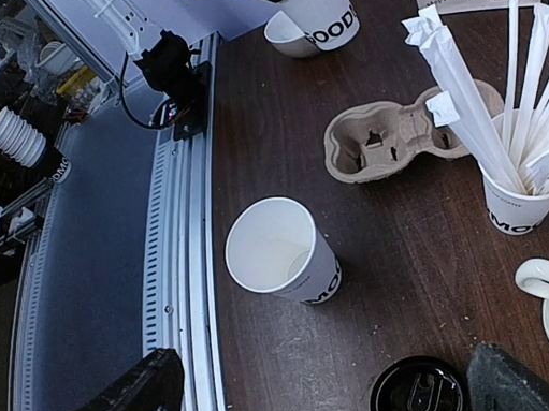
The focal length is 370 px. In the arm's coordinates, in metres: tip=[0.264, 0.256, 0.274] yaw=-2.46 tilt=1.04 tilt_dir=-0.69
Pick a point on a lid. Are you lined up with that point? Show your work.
Lid: pixel (418, 401)
Going straight down, the gripper lands at: (414, 383)
Offset right in the image ≈ 0.003 m
Offset up in the image ≈ -0.018 m
Image right, in the arm's axes = (cos(yaw), sin(yaw)) = (cos(-2.46), sin(-2.46)) = (-0.777, -0.630)
Image up, in the arm's axes = (-sin(yaw), cos(yaw)) = (0.630, -0.777)
Move = offset right × image right + offset up × image up = 0.003 × (-0.777, -0.630) + (-0.018) × (0.630, -0.777) = (-0.014, 0.012) m
Target = tip + move = (0.264, 0.256) + (-0.014, 0.012) = (0.250, 0.268) m
Length of the move = √((-0.014)² + 0.012²) = 0.018 m
Lined up (within 0.02 m)? 0.018 < 0.02, so yes
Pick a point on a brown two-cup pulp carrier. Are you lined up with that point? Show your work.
Brown two-cup pulp carrier: pixel (373, 138)
Going straight down, the gripper lands at: (414, 383)
Offset right in the image ≈ -0.016 m
Offset up in the image ≈ 0.286 m
Image right, in the arm's axes = (cos(yaw), sin(yaw)) = (cos(-2.46), sin(-2.46)) = (-0.777, -0.630)
Image up, in the arm's axes = (-sin(yaw), cos(yaw)) = (0.630, -0.777)
Move = offset right × image right + offset up × image up = -0.016 × (-0.777, -0.630) + 0.286 × (0.630, -0.777) = (0.193, -0.212) m
Target = tip + move = (0.264, 0.256) + (0.193, -0.212) = (0.457, 0.044) m
Length of the move = √(0.193² + (-0.212)²) = 0.287 m
Lined up (within 0.02 m)? 0.287 ≥ 0.02, so no
